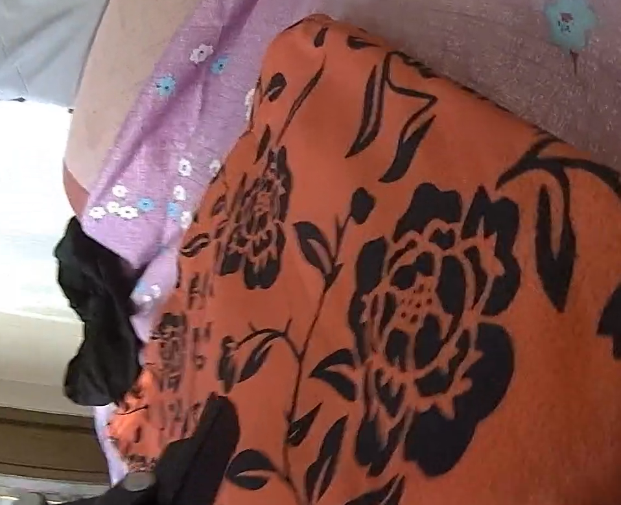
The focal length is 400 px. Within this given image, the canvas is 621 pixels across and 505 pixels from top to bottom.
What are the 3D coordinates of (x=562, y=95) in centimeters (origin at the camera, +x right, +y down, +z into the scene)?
(6.8, -4.6, 8.8)

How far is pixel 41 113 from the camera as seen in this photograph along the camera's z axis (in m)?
0.618

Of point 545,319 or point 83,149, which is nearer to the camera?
point 545,319

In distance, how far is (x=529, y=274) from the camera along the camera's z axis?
0.211ft

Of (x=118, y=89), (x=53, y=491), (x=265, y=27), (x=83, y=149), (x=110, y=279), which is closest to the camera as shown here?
(x=265, y=27)

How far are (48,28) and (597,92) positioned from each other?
2.220 feet

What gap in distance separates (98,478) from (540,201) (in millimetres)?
1324

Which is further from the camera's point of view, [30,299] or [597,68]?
[30,299]

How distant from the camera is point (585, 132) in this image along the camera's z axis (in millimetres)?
81

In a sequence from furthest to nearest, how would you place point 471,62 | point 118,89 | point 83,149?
point 83,149
point 118,89
point 471,62

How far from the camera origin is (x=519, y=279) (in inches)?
2.57

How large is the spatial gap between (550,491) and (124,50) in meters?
0.538

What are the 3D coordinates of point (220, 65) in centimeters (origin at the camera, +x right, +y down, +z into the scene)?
(-9.8, -20.5, 39.4)

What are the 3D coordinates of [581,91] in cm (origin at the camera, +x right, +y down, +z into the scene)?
(7.1, -4.6, 8.3)

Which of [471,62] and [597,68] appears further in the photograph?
[471,62]

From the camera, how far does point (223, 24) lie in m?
0.369

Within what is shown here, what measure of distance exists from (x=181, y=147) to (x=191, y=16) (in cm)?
15.9

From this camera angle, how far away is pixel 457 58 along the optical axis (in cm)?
12.8

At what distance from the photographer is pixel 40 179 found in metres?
0.701

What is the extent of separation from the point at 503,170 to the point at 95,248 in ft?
2.094

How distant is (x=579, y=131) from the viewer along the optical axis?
8.3 centimetres

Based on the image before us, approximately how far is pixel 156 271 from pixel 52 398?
3.295 feet

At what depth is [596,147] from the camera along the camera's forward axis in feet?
0.257
